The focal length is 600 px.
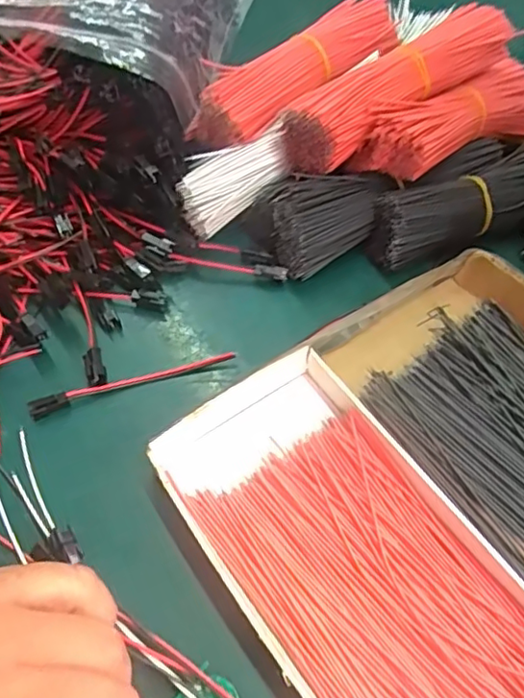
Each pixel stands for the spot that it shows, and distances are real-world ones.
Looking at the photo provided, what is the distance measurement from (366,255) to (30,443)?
0.21 metres

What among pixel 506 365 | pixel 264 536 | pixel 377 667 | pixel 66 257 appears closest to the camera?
pixel 377 667

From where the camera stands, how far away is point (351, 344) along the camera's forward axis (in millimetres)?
308

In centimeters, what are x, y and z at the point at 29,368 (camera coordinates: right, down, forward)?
(-11.9, 1.0, 30.8)

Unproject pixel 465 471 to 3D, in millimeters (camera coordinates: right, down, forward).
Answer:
(93, 56, 270)

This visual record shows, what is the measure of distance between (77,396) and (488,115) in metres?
0.28

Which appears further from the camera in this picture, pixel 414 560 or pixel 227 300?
pixel 227 300

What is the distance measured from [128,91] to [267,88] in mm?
76

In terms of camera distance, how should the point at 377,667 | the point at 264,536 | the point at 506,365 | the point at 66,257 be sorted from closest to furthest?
the point at 377,667, the point at 264,536, the point at 506,365, the point at 66,257

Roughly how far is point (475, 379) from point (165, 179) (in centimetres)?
19.1

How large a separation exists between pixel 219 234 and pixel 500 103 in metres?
0.18

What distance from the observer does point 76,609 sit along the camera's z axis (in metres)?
0.20

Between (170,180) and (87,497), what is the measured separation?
0.556 feet

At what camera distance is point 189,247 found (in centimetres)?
33.5

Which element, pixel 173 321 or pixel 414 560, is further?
pixel 173 321

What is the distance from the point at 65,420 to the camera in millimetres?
294

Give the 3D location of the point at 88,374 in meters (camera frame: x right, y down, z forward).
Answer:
(-0.085, 0.013, 0.293)

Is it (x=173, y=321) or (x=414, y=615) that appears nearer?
(x=414, y=615)

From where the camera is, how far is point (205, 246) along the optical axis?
13.43 inches

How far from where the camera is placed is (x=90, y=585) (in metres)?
0.21

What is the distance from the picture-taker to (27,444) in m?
0.29

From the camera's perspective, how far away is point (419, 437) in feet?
0.91

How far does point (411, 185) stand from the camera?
0.33 m
